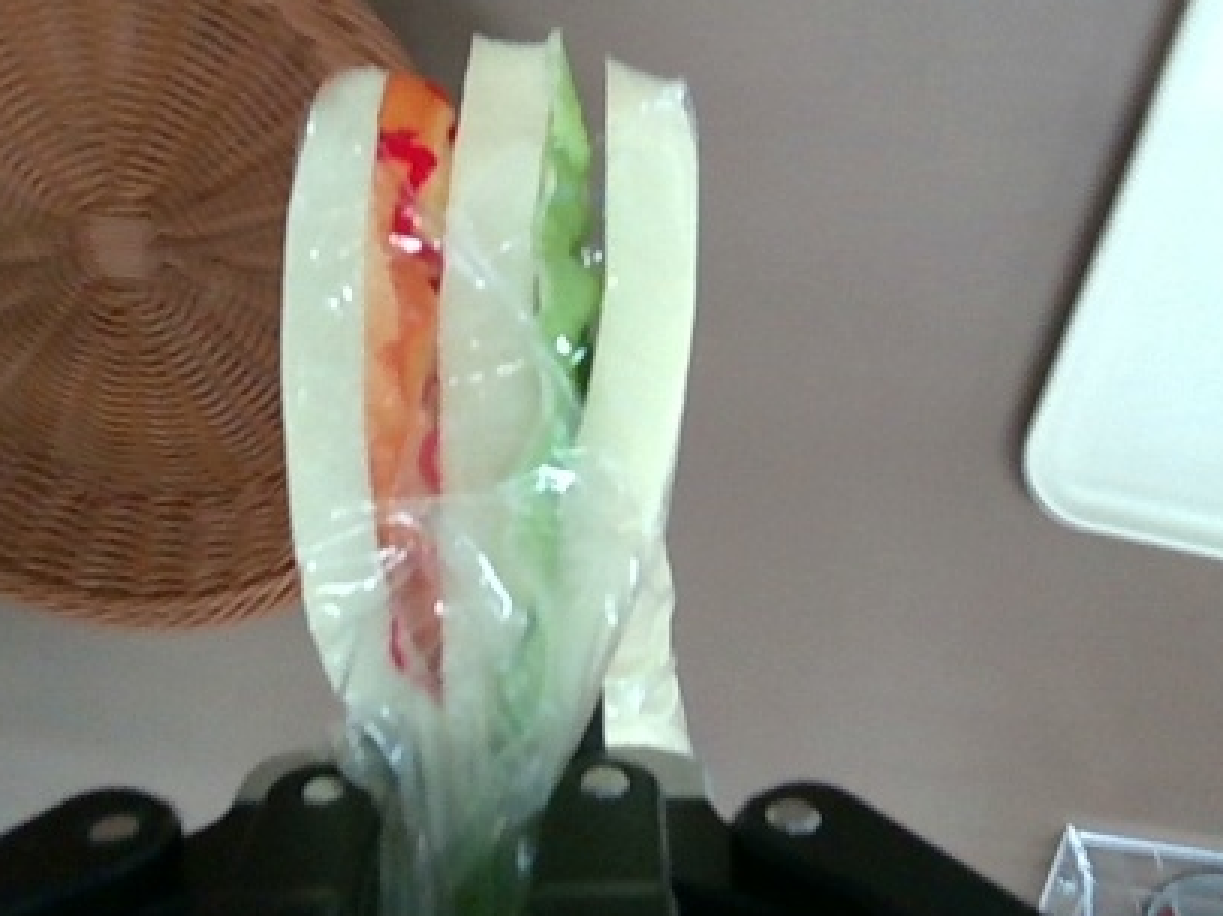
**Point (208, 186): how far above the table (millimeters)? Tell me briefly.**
Measured up from the table, point (208, 186) is at 16 millimetres.

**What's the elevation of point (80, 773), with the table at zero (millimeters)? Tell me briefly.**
Measured up from the table, point (80, 773) is at 0 millimetres.

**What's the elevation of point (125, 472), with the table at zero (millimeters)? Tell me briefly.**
Relative to the table, the height of point (125, 472) is 15 millimetres.

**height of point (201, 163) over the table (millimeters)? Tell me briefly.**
Point (201, 163) is 15 millimetres above the table.

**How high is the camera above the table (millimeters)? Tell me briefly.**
The camera is 420 millimetres above the table.

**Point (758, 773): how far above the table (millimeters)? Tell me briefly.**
Point (758, 773) is 0 millimetres above the table.

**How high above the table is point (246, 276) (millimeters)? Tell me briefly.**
Point (246, 276) is 16 millimetres above the table.

